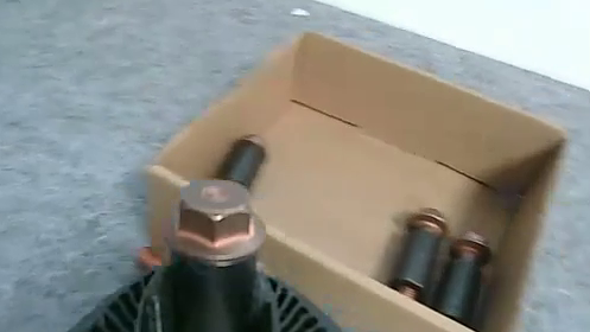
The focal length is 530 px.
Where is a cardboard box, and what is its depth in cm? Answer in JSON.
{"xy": [374, 141], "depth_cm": 33.2}
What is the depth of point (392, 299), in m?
0.19
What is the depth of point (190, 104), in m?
0.34
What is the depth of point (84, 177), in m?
0.29
